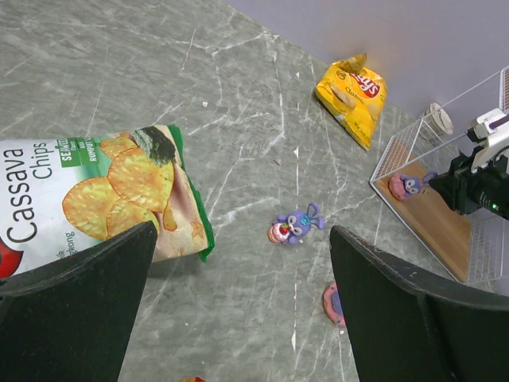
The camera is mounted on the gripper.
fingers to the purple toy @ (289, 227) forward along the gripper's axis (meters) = 0.158
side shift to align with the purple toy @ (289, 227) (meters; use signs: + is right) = +0.053
